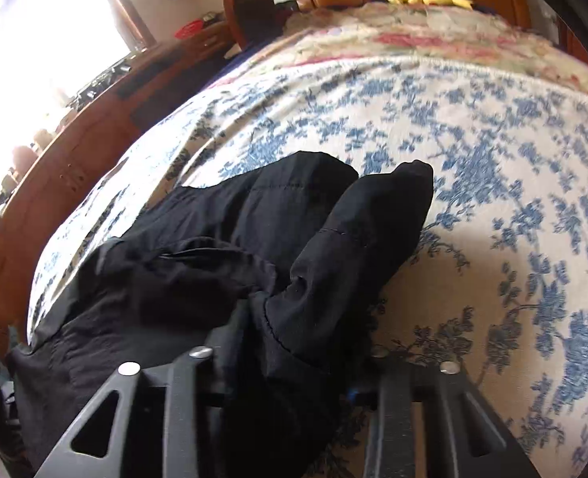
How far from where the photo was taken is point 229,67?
0.72 metres

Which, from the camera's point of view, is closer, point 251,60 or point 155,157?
point 155,157

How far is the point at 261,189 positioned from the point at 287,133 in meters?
0.14

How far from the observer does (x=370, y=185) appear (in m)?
0.10

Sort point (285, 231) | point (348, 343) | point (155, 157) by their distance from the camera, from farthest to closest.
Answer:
1. point (155, 157)
2. point (285, 231)
3. point (348, 343)

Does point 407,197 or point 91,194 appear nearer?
point 407,197

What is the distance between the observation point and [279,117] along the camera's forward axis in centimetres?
31.2

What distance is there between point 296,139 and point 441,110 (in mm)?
182

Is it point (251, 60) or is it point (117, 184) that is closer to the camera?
point (117, 184)

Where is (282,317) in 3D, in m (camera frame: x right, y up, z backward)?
(-0.004, -0.030, -0.092)

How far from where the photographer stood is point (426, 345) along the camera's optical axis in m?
0.11

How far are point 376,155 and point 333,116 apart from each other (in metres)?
0.10

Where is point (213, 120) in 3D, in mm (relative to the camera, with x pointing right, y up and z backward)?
(-141, 210, -382)

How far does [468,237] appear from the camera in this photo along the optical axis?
0.14 m

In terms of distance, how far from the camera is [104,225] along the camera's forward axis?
32.7cm

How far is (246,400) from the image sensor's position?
0.252 feet

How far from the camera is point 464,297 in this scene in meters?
0.12

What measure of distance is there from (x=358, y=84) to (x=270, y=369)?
0.37m

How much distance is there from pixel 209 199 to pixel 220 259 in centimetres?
6.9

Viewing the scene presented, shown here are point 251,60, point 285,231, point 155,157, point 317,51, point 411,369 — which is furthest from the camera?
point 251,60

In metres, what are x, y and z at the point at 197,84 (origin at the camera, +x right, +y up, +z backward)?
(-0.546, 0.884, -1.117)

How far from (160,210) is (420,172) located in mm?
259

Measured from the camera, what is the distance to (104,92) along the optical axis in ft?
2.30
